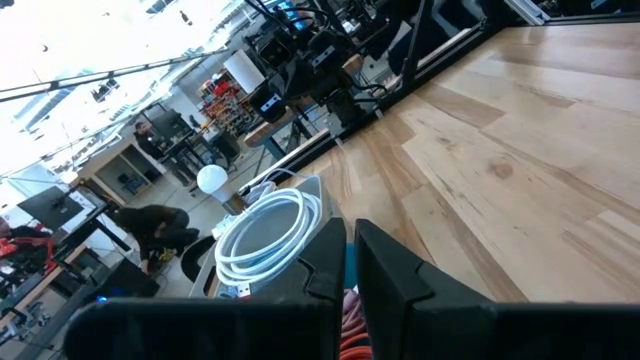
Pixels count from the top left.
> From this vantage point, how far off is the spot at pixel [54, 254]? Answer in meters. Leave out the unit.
3.518
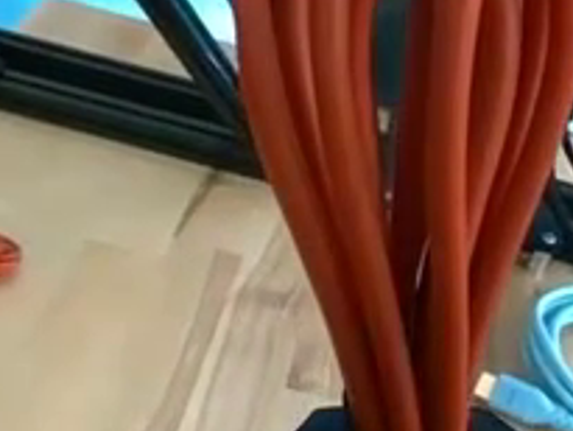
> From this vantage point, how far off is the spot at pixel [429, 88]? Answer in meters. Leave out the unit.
0.083
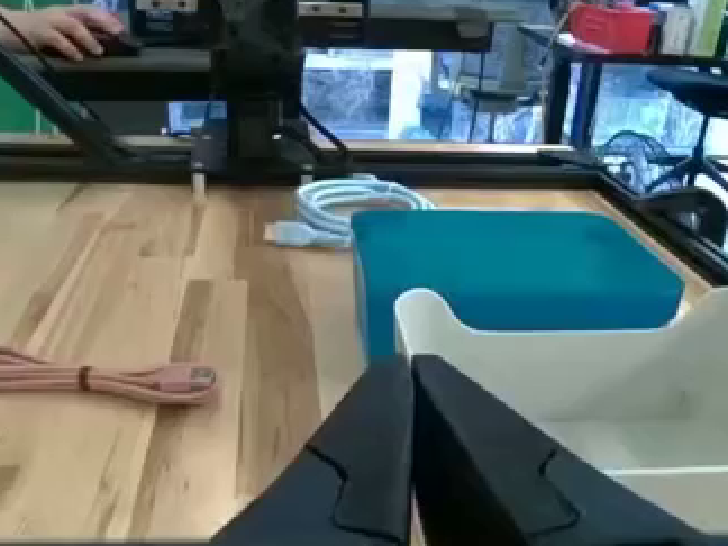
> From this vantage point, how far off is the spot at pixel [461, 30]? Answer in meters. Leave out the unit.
1.080
